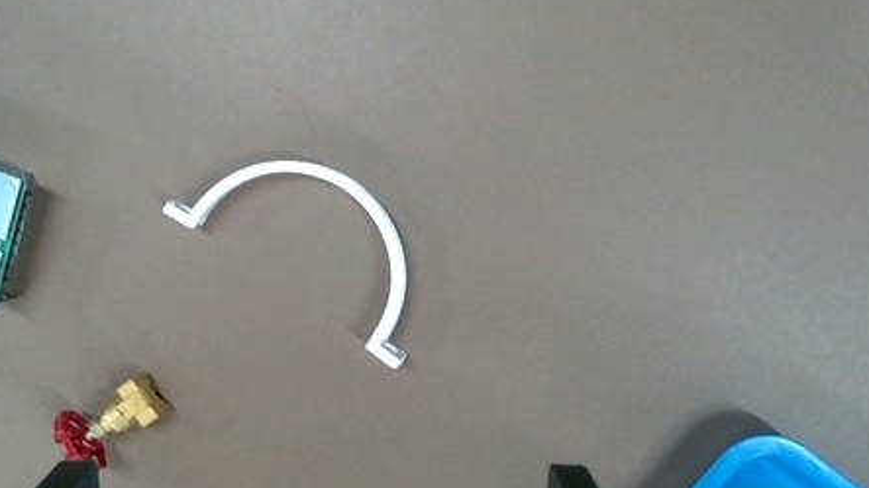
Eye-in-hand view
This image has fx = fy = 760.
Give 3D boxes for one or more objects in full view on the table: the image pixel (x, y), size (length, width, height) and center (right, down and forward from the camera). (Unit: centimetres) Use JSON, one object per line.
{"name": "brass valve", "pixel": [138, 402], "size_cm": [4.7, 3.5, 2.5], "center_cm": [-22.4, 12.3, 55.1]}

